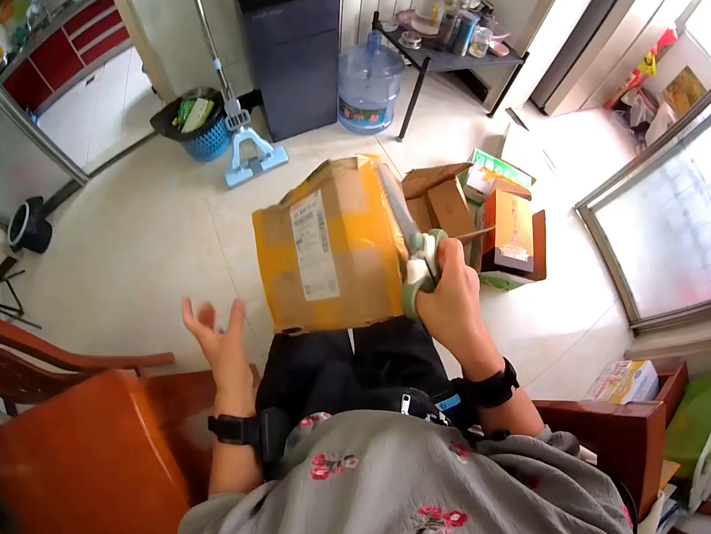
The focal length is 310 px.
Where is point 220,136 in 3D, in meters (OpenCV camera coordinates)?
(-0.579, -0.554, 1.137)

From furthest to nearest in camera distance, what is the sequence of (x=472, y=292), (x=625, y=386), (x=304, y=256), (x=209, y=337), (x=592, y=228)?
(x=592, y=228) > (x=625, y=386) > (x=304, y=256) > (x=209, y=337) > (x=472, y=292)

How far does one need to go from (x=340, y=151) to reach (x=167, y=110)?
836 millimetres

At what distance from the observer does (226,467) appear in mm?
283

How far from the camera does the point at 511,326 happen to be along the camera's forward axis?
1.108 m

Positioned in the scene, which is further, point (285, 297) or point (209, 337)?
point (285, 297)

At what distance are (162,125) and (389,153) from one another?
1011 mm

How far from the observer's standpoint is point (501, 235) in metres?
0.951

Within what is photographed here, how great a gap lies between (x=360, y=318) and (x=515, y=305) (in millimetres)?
1047

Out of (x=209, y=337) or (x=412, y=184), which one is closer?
(x=209, y=337)

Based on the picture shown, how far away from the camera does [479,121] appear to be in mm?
1365

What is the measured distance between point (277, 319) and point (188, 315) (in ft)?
0.429

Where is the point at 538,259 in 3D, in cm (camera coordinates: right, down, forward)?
(65.1, -2.4, 95.1)

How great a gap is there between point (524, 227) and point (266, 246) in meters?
0.911

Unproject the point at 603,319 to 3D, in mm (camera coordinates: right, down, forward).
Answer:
(1223, 265, 1132)

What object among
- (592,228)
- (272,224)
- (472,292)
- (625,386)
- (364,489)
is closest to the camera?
(364,489)

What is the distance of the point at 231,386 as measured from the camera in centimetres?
32.5

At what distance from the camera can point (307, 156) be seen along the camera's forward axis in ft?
4.178

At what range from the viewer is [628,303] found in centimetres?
112.7

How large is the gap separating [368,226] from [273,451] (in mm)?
295

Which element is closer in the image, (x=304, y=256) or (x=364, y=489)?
(x=364, y=489)

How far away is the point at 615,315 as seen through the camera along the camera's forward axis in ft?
3.733

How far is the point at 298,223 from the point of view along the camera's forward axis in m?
0.393
